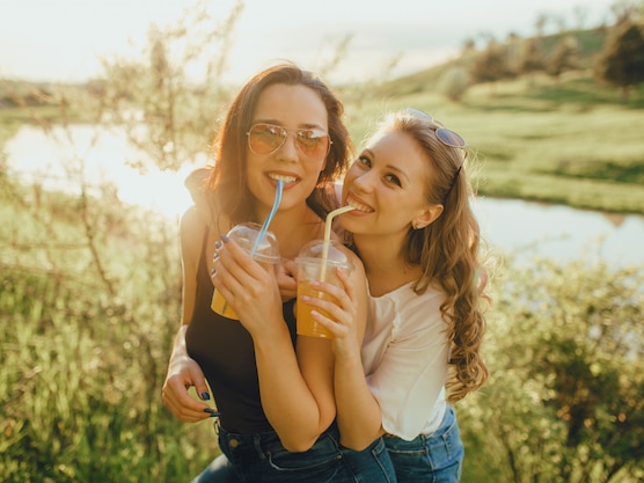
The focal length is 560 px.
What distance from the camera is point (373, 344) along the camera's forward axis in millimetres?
1841

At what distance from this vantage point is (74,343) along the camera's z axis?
12.8 ft

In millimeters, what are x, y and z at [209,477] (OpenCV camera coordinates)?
(-403, 845, 1999)

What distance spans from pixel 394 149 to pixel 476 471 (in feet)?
8.32

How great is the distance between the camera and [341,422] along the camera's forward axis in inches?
63.3

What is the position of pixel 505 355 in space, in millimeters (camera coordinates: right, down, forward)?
(1243, 768, 3767)

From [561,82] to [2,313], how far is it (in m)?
49.1

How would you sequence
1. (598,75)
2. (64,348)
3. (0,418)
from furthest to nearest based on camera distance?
(598,75) > (64,348) > (0,418)

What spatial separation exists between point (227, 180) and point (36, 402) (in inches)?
83.0

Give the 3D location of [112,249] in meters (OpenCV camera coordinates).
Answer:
(-1.71, 0.07, 4.59)

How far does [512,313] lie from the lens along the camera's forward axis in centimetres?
388

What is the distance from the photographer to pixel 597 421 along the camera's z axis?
3.65 metres

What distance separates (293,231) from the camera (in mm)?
1998

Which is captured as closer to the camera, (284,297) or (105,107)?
(284,297)

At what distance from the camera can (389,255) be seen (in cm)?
202

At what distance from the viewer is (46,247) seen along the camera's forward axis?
3601 millimetres

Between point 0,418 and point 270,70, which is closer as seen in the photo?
point 270,70

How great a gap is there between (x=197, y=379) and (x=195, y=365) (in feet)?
0.25

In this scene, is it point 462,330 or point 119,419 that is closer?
point 462,330

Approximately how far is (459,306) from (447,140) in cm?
60

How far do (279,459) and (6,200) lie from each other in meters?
3.10

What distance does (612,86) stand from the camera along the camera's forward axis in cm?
3622

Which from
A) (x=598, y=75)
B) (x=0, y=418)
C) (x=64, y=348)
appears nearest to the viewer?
(x=0, y=418)
